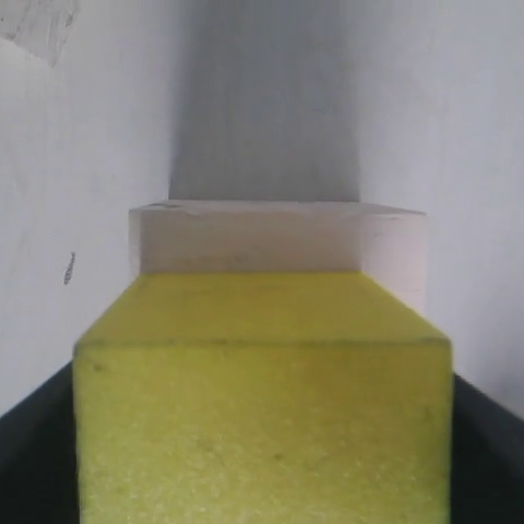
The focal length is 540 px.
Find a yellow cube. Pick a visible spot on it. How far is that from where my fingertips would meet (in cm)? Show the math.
Where the fingertips would meet: pixel (250, 391), depth ≈ 12.0 cm
Yellow cube: pixel (243, 397), depth ≈ 8.4 cm
Forward = object depth - fingertip depth = 8.4 - 12.0 = -3.6 cm
Right of the fingertips ≈ -0.2 cm
Down from the fingertips ≈ -0.9 cm
Straight-line distance = sqrt(forward^2 + right^2 + down^2) = sqrt((-3.6)^2 + (-0.2)^2 + (-0.9)^2) = 3.7 cm
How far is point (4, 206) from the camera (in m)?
0.224
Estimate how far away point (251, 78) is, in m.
0.220
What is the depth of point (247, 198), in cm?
22.4
